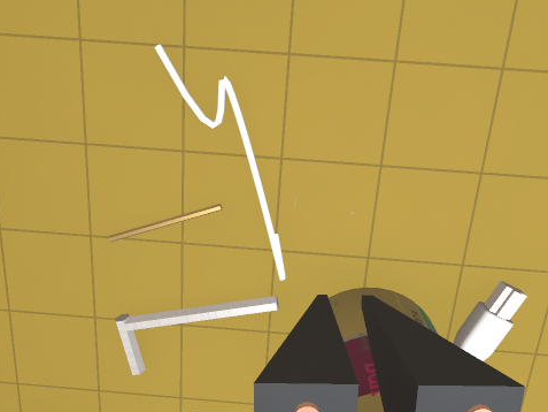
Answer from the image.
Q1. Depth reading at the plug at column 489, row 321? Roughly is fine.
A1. 22 cm.

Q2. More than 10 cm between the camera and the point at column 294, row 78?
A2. Yes.

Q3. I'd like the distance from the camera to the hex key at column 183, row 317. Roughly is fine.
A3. 24 cm.

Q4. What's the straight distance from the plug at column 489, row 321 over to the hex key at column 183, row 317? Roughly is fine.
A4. 15 cm.

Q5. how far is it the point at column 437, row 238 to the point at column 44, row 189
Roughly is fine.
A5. 20 cm.

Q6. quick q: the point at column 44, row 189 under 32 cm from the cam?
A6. Yes.

